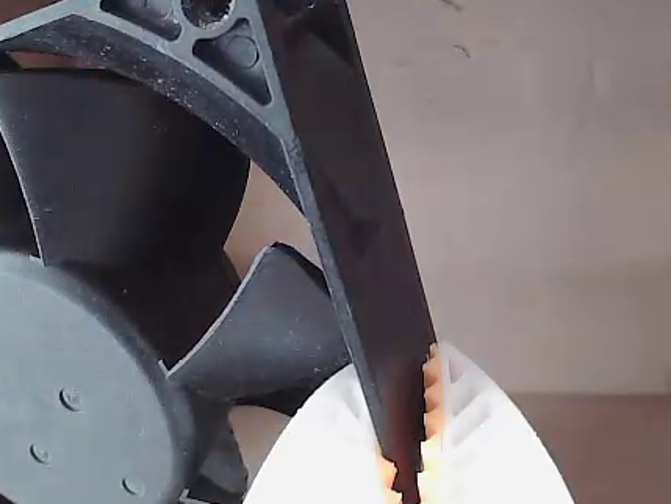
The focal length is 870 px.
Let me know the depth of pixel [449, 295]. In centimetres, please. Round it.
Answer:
Looks like 21 cm.
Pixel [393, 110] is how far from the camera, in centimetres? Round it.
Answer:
20 cm or so.
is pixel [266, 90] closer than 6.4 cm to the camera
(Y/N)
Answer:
N
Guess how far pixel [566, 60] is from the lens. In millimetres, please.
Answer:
Roughly 182 mm from the viewpoint.
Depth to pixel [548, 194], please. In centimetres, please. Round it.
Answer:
Pixel [548, 194] sits about 19 cm away.
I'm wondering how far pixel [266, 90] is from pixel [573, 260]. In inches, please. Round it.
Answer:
approx 5 in
